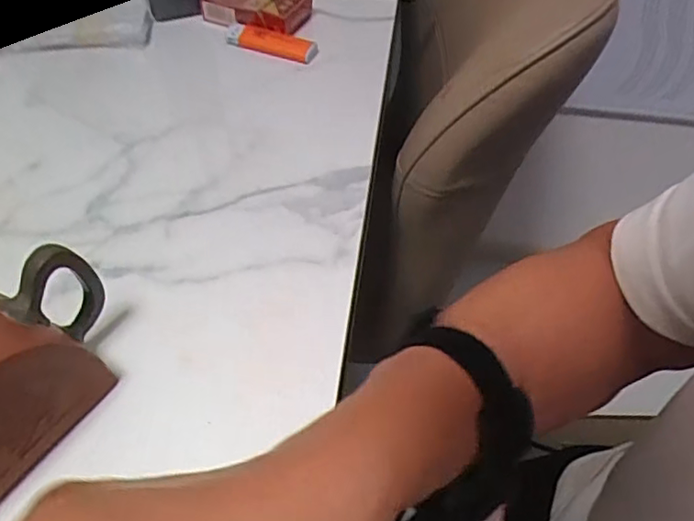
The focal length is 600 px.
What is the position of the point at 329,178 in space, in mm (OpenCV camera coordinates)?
(-13, -59, 429)

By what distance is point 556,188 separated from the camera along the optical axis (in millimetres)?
1149

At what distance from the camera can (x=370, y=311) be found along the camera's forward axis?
605 millimetres

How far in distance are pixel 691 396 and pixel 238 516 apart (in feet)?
0.68

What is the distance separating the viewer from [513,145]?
0.52 metres

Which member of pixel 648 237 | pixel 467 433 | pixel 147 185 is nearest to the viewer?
pixel 467 433

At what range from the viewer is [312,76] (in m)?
0.55

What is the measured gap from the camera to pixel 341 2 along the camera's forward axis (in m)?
0.54

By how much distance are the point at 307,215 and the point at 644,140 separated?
852 millimetres

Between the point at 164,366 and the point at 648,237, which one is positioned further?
the point at 164,366

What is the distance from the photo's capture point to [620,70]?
0.92 meters

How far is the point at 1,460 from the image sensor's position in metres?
0.27

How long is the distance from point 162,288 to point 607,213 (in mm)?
1011

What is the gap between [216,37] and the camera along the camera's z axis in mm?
548

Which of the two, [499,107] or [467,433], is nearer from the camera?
[467,433]

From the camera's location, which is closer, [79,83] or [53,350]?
[53,350]

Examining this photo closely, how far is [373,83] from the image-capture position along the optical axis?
2.028 feet

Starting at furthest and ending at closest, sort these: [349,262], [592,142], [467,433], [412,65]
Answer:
[592,142]
[412,65]
[349,262]
[467,433]

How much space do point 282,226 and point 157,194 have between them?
0.10 meters

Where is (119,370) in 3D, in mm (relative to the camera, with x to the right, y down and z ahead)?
(-124, 60, 325)

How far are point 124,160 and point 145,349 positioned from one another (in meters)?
0.17

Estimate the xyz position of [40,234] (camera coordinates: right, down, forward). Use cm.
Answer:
(-19.7, -1.7, 38.4)

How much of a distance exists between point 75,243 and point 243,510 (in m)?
0.26
